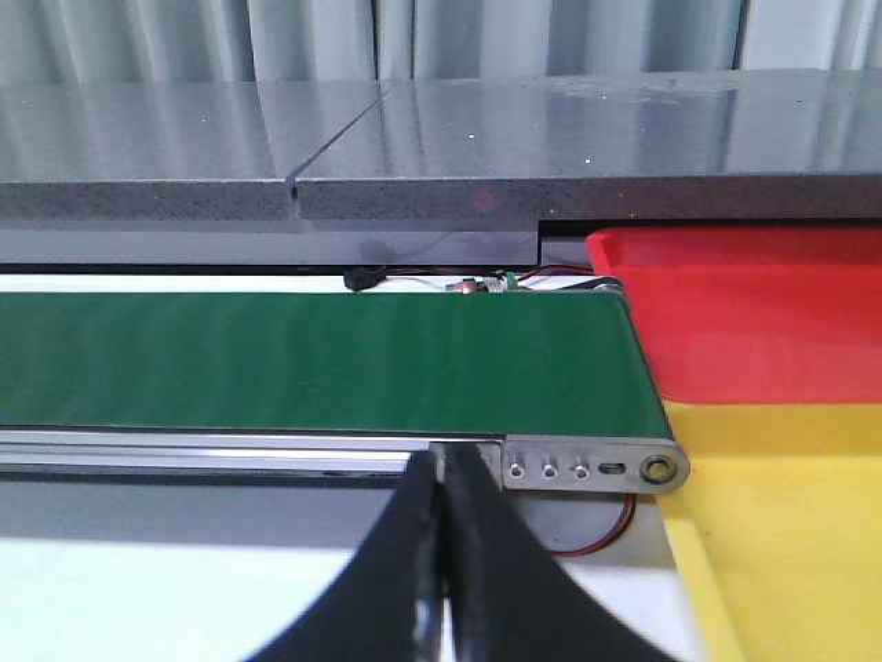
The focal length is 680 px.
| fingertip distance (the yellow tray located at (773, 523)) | 0.290m. |
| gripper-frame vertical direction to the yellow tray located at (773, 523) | Down. |
